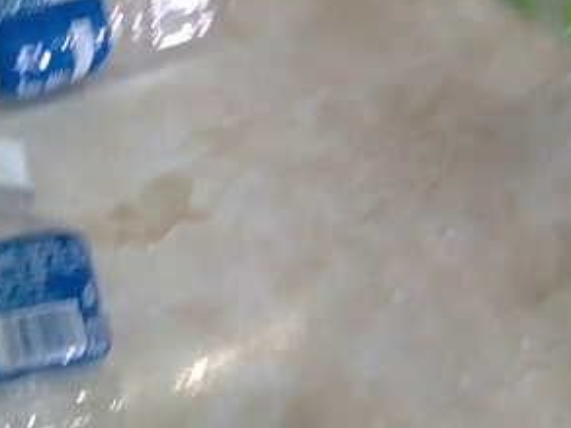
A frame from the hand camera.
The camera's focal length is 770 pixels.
### Camera-to-blue-labelled bottle seen at (6, 313) range?
a) 0.262 meters b) 0.521 meters c) 0.067 meters d) 0.132 meters
a

### Is the surface at (534, 313) further away from the camera than the surface at (212, 235)?
a) No b) Yes
b

### Is the surface at (300, 178) more distant from the camera than 0.2 meters?
a) Yes b) No
a

### Please determine whether the surface at (437, 108) is closer to the camera than the surface at (409, 423).
a) No b) Yes
a

### Give me the depth of the surface at (157, 342).
a) 0.076 meters b) 0.341 meters c) 0.125 meters d) 0.206 meters
b

### Less than 0.7 meters between the lens and the surface at (229, 233)?
a) Yes b) No
a

### Distance, the surface at (437, 108) to the surface at (300, 178)?
a) 0.103 meters b) 0.050 meters
a

### How much is the distance from the surface at (534, 313) to the blue-labelled bottle seen at (6, 313)?
a) 0.124 meters b) 0.283 meters c) 0.187 meters
b

